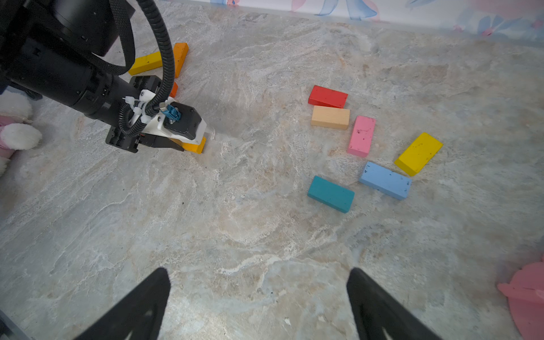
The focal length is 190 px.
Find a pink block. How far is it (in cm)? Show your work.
Location: (363, 128)
Edge pixels: (356, 155), (367, 117)
Size in pixels = √((367 − 356)² + (155 − 117)²) = 40 px
Physical size ≈ 6.4 cm
Depth = focal length × physical size ÷ size in pixels = 190 × 6.4 ÷ 40 = 30.4 cm
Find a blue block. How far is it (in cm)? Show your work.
Location: (325, 191)
Edge pixels: (326, 204), (335, 184)
Size in pixels = √((335 − 326)² + (204 − 184)²) = 22 px
Physical size ≈ 3.2 cm
Depth = focal length × physical size ÷ size in pixels = 190 × 3.2 ÷ 22 = 27.6 cm
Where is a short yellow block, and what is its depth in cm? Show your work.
Location: (425, 145)
Edge pixels: (403, 170), (433, 137)
Size in pixels = √((433 − 403)² + (170 − 137)²) = 45 px
Physical size ≈ 6.5 cm
Depth = focal length × physical size ÷ size in pixels = 190 × 6.5 ÷ 45 = 27.4 cm
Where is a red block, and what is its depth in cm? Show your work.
Location: (323, 97)
Edge pixels: (310, 94), (344, 103)
Size in pixels = √((344 − 310)² + (103 − 94)²) = 35 px
Physical size ≈ 6.1 cm
Depth = focal length × physical size ÷ size in pixels = 190 × 6.1 ÷ 35 = 33.1 cm
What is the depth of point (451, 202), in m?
0.264
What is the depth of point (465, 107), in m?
0.308
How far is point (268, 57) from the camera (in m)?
0.407
